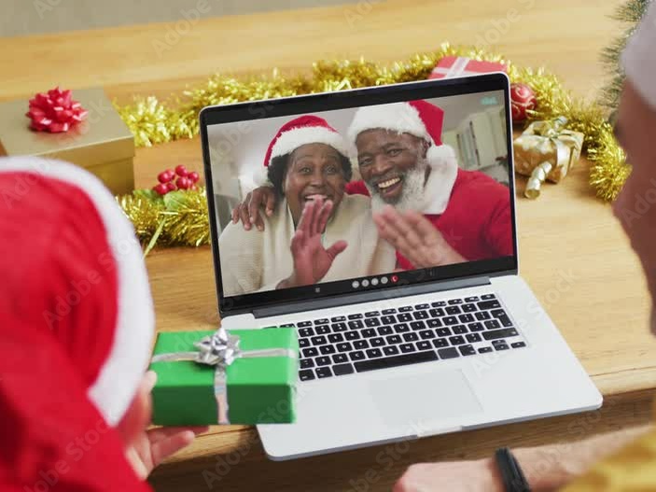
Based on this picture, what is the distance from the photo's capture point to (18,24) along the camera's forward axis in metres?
2.86

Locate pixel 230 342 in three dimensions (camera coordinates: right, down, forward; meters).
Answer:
(-0.10, 0.10, 1.03)

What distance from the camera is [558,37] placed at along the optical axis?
1858 millimetres

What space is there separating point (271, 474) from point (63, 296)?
0.56 m

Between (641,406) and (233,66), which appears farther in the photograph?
(233,66)

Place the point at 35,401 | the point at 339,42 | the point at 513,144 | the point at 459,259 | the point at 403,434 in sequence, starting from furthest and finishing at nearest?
the point at 339,42, the point at 513,144, the point at 459,259, the point at 403,434, the point at 35,401

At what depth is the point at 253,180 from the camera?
121 centimetres

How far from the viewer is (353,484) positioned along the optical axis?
1174 mm

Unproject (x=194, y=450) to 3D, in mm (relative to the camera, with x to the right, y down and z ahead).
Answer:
(-143, 219, 1069)

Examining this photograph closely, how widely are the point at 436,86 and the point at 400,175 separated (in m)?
0.12

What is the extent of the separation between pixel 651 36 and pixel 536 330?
47 centimetres

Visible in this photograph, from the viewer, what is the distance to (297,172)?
48.0 inches

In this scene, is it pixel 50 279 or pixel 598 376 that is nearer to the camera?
pixel 50 279

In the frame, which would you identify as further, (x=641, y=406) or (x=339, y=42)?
(x=339, y=42)

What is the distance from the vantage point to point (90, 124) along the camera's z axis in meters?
1.41

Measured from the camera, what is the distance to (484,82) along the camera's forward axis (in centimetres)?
125

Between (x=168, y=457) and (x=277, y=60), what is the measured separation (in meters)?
0.91

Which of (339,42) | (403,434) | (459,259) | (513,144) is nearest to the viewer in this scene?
(403,434)

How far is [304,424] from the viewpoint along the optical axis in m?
1.07

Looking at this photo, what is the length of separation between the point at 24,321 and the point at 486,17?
1.49 m

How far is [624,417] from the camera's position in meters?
1.20

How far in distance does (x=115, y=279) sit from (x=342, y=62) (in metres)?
1.04

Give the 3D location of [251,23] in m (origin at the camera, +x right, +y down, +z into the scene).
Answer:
(-0.15, -0.42, 1.90)
